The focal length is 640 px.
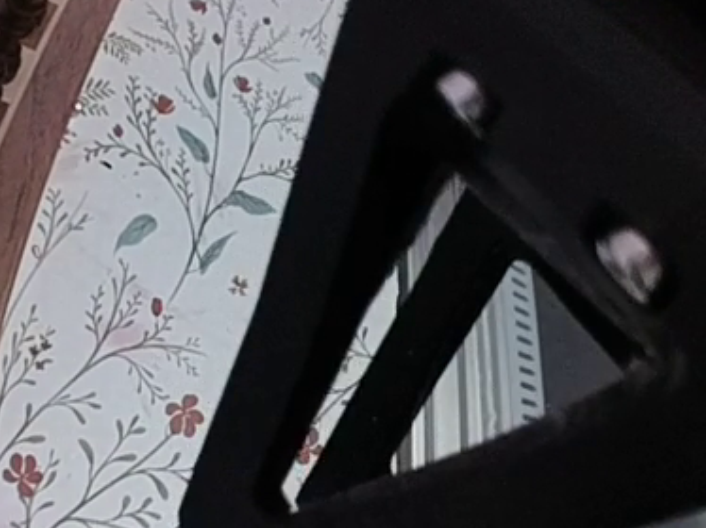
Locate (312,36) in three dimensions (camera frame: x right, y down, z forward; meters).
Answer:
(-0.026, -0.149, 0.404)

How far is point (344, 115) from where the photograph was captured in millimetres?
65

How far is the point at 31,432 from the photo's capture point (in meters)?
0.21

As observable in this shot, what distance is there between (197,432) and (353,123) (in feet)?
0.72

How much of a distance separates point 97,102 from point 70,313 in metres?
0.10

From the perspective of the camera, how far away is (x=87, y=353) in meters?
0.24

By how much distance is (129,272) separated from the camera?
0.865ft

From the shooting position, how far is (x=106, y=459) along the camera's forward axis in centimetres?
22.8

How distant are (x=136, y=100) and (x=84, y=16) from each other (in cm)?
5.1

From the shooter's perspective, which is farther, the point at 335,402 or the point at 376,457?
the point at 335,402

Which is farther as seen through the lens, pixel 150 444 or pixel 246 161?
pixel 246 161

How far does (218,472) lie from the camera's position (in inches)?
2.93

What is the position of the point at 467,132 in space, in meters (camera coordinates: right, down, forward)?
(0.011, -0.013, 0.062)

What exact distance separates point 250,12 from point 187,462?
267 mm

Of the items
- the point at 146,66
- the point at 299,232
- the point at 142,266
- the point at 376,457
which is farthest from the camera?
the point at 146,66

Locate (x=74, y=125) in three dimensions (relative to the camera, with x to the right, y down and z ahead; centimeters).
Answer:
(-12.6, -6.4, 26.9)

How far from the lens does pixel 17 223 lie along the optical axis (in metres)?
0.21

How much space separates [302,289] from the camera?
0.227 feet

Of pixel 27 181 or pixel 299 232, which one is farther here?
pixel 27 181

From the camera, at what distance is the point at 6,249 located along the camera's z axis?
0.21 meters

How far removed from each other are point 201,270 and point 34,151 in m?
0.09

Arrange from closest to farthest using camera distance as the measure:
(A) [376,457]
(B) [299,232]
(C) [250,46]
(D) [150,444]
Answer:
(B) [299,232], (A) [376,457], (D) [150,444], (C) [250,46]
